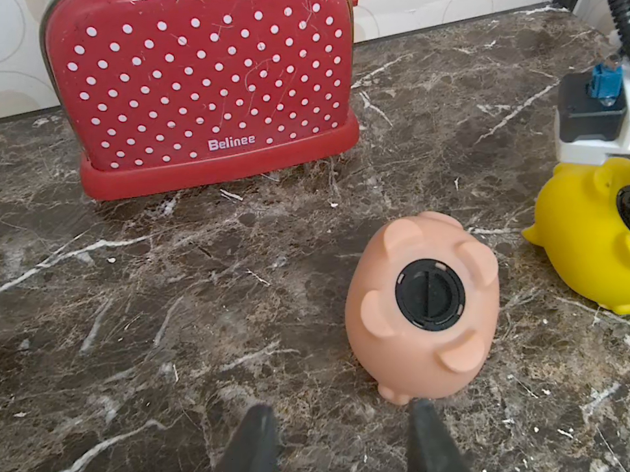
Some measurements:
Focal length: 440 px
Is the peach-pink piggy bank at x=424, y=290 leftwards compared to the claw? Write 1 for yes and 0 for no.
0
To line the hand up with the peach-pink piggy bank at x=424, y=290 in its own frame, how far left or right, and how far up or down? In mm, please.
right by 55 mm; down by 94 mm
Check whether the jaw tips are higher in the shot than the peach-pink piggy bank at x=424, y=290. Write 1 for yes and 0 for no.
0
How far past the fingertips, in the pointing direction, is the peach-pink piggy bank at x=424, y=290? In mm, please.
156 mm
